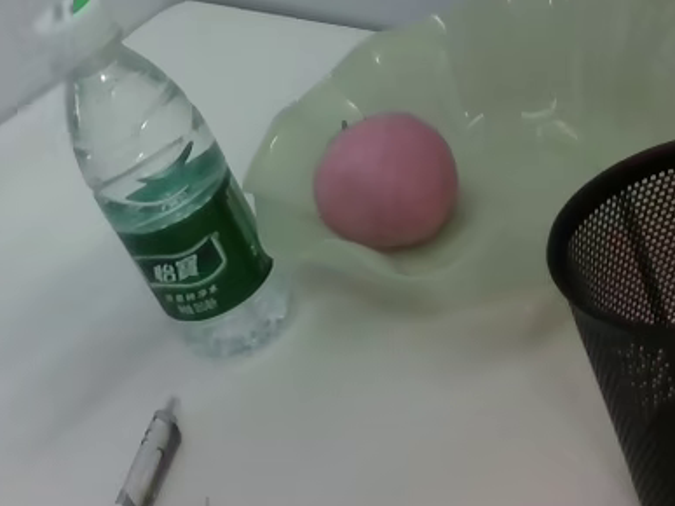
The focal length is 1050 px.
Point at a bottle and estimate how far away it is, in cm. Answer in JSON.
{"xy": [156, 171], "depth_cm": 44.7}
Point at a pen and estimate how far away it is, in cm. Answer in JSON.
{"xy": [159, 445], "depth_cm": 45.8}
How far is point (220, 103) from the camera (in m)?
0.733
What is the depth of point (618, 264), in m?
0.328
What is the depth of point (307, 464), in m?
0.424
